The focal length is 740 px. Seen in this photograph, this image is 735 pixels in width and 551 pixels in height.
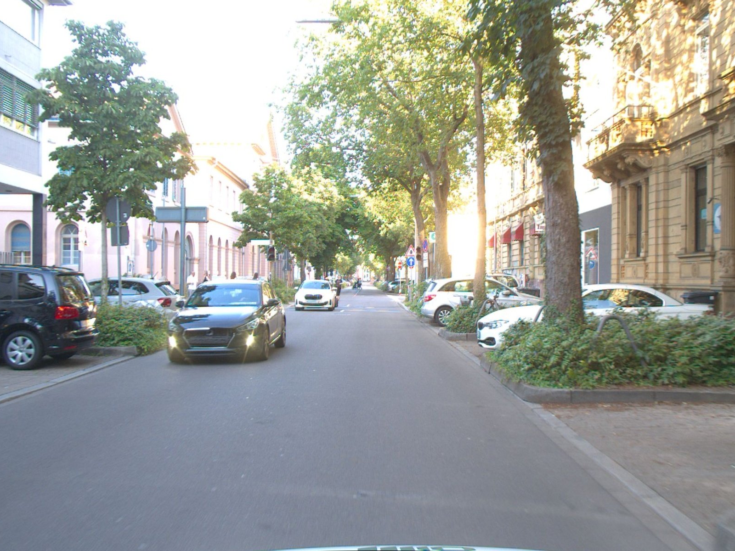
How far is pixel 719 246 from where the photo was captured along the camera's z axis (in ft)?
59.6

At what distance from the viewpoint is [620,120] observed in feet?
71.7

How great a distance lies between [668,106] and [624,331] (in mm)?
13134

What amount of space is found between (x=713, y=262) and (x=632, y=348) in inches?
400

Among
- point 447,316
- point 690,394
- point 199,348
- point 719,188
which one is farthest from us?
point 447,316

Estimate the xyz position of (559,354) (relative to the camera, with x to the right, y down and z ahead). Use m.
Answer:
(2.49, 0.98, 9.60)

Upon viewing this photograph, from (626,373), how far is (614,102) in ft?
59.5

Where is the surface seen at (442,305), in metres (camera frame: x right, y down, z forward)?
(2.49, 0.93, 24.47)

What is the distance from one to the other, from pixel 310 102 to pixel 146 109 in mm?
5179

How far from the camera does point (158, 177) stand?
16.8m

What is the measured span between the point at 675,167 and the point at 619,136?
2.23 metres

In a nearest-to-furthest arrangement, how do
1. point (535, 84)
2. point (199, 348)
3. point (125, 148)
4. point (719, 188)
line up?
point (535, 84) < point (199, 348) < point (125, 148) < point (719, 188)

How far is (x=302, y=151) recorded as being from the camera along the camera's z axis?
36512mm

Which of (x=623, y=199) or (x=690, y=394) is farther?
(x=623, y=199)

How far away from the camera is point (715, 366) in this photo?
31.6ft

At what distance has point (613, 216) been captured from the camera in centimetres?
2541

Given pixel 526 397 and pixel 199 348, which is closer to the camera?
pixel 526 397

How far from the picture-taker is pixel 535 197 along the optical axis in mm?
36404

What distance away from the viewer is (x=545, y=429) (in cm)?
756

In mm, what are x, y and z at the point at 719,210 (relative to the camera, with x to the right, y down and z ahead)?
(8672, -1522, 18155)

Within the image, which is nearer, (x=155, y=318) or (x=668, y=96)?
(x=155, y=318)

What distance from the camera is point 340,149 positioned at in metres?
35.2

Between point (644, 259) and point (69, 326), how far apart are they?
17005mm
